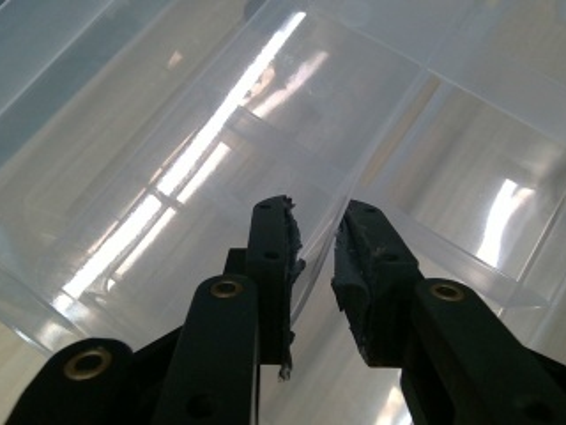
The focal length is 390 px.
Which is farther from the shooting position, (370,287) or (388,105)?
(388,105)

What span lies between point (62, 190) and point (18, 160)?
4.6 cm

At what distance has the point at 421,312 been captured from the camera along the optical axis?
70 mm

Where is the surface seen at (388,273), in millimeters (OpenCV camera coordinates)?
(21, 12, 77)

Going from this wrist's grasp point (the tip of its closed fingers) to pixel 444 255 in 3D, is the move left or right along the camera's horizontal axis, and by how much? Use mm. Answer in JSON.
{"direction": "right", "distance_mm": 107}

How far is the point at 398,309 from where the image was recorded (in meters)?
0.079

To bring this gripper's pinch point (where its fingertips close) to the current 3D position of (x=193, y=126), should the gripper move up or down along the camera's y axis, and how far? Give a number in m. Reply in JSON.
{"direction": "up", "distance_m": 0.076}

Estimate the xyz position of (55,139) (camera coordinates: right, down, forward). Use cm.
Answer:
(-18.0, -5.8, 30.2)

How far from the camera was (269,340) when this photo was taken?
0.081 meters

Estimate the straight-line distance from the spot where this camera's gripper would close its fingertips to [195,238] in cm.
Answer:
18.1

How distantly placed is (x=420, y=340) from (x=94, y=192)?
10.88 inches

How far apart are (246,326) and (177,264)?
22.2cm

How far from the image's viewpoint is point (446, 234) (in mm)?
281

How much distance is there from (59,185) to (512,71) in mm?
378

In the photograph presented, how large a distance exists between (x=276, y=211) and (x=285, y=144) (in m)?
0.206

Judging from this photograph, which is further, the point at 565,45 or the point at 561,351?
the point at 565,45

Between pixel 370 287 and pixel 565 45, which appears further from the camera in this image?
pixel 565 45

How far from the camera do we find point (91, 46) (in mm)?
327

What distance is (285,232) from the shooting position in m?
0.092

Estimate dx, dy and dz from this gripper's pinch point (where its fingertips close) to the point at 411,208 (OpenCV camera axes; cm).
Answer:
(8.7, -1.1, 17.5)

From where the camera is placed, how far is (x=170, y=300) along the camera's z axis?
266 millimetres

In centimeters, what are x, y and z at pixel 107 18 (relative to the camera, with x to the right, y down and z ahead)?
(-15.5, -17.1, 33.7)

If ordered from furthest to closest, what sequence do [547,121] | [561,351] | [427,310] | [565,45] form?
[565,45] > [547,121] > [561,351] > [427,310]

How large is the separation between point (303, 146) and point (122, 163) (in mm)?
141

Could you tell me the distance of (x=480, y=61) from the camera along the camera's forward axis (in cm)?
32.6

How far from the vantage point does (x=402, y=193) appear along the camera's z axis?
292 millimetres

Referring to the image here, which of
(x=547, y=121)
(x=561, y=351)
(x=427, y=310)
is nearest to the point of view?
(x=427, y=310)
